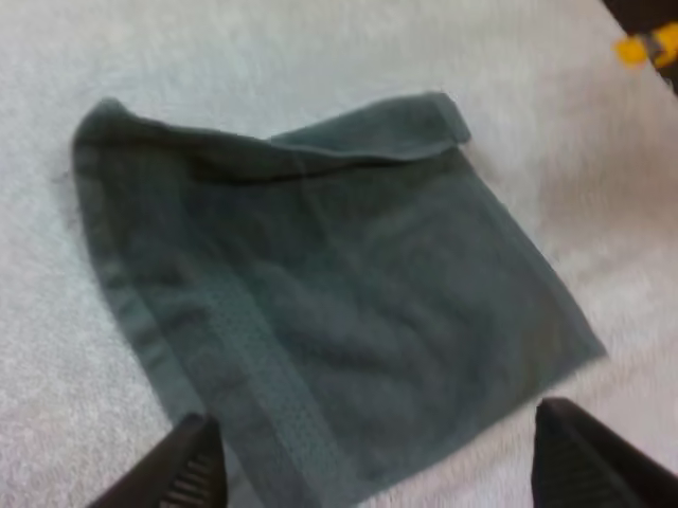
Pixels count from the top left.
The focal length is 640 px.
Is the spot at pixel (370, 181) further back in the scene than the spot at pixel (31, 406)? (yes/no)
yes

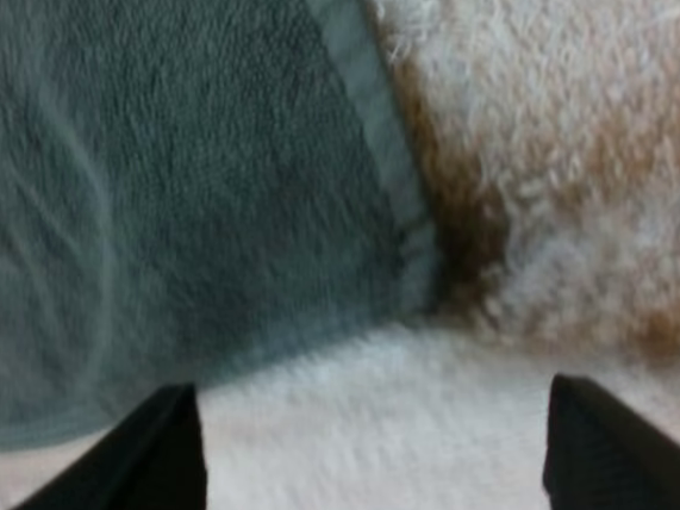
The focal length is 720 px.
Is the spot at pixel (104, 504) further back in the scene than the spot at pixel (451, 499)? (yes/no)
no

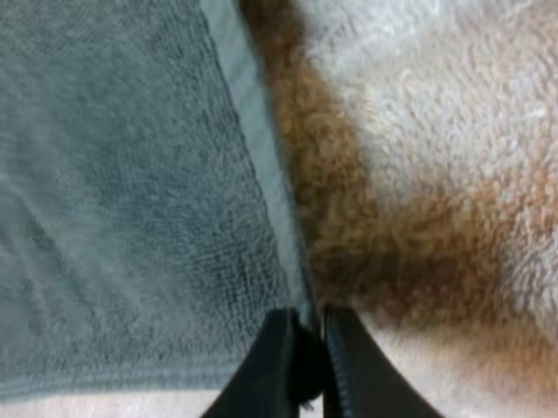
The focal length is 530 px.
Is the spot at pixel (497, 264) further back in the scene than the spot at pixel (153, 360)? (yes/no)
no

